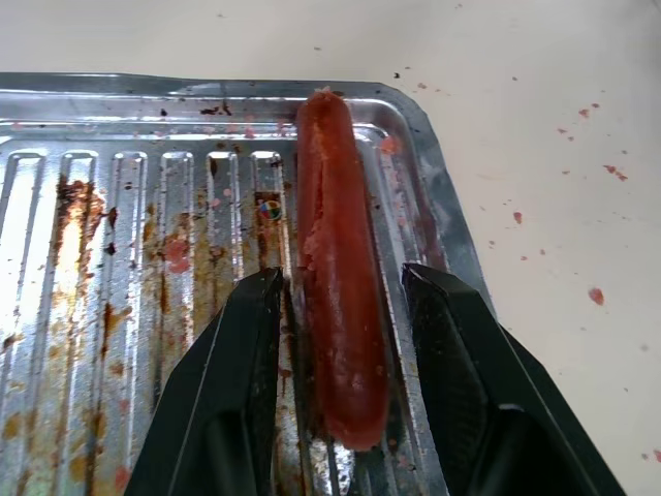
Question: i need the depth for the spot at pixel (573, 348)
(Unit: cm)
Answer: 11.1 cm.

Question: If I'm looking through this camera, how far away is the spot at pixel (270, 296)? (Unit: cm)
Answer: 8.7 cm.

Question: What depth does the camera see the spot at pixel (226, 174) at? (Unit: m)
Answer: 0.120 m.

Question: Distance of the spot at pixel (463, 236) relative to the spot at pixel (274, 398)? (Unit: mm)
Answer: 67 mm.

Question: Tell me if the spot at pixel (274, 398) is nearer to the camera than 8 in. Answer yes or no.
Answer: Yes.

